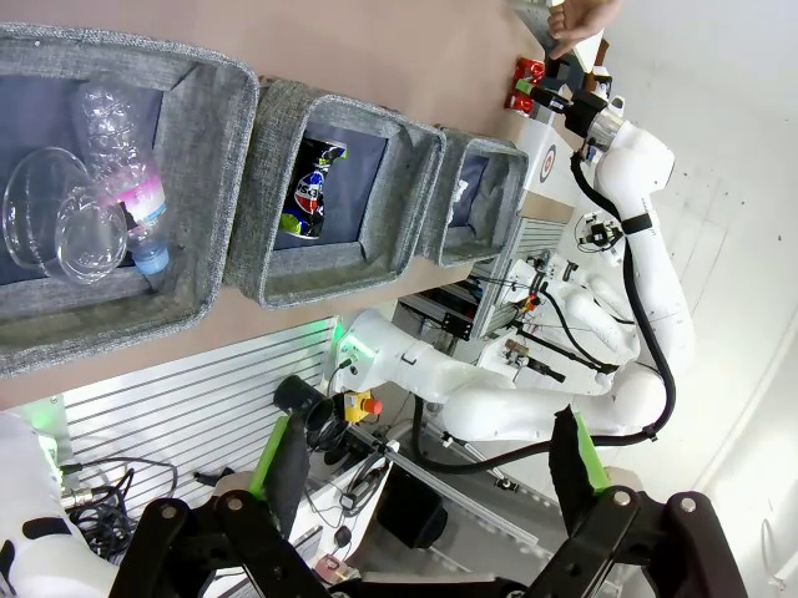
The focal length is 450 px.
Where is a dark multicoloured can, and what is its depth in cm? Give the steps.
Pixel: (303, 208)
Edge pixels: (297, 236), (325, 140)
Apparent span = √((325 − 297)² + (236 − 140)²) = 100 px
Actual span ≈ 10.9 cm
Distance from the camera = focal length × actual span ÷ apparent span = 450 × 10.9 ÷ 100 = 49.0 cm
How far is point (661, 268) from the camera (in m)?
0.680
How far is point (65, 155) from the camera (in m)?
0.262
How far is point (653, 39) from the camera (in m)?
2.646
